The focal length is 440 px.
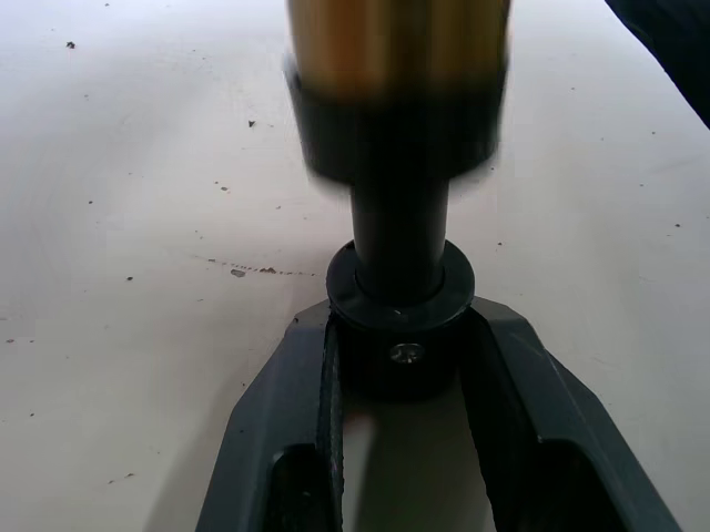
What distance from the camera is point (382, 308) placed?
80 mm

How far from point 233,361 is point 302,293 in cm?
2.5

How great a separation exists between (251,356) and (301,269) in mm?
28

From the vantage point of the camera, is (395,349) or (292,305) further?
(292,305)

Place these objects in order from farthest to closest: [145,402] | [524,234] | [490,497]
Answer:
[524,234] → [145,402] → [490,497]

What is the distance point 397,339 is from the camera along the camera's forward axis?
0.255 ft

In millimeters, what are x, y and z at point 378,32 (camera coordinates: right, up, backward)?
(3, 28, -52)

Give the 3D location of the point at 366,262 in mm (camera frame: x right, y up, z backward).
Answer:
(2, 1, -76)

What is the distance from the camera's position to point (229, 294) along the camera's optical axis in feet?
0.379

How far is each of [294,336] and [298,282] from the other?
0.135ft

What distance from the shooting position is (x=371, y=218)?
0.068 meters

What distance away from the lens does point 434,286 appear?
3.14 inches

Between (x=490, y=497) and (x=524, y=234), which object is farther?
(x=524, y=234)

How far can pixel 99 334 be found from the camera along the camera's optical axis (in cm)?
10.8

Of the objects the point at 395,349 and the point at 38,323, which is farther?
the point at 38,323

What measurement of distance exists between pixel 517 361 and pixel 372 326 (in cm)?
2.4

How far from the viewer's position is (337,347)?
0.081 metres

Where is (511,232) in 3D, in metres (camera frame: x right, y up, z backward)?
(0.047, 0.011, -0.132)

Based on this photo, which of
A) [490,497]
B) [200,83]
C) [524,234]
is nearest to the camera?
[490,497]

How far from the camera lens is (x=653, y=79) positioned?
7.64 inches

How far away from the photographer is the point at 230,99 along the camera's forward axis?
0.183 metres

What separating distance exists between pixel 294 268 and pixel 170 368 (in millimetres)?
40

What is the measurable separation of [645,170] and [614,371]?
89mm
